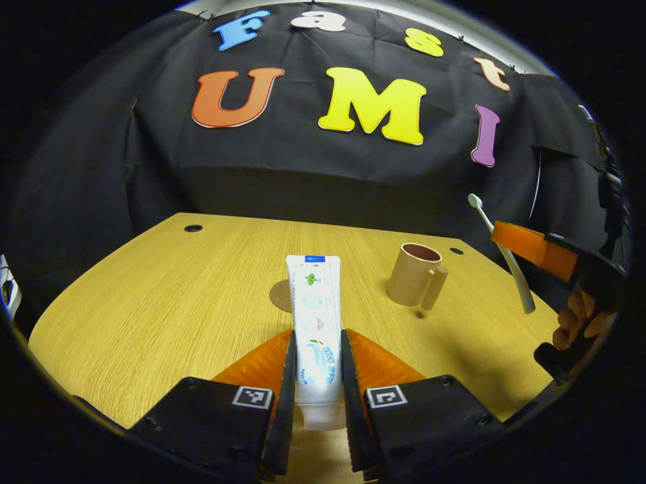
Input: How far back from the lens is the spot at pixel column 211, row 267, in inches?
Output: 14.3 inches
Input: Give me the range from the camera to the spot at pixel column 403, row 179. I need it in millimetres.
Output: 634 millimetres
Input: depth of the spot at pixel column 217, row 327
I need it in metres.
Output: 0.234 metres
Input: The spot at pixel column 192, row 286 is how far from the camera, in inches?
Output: 11.8 inches
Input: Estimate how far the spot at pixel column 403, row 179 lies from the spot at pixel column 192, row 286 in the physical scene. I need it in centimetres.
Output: 65.7 centimetres
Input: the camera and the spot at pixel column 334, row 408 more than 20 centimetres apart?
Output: no
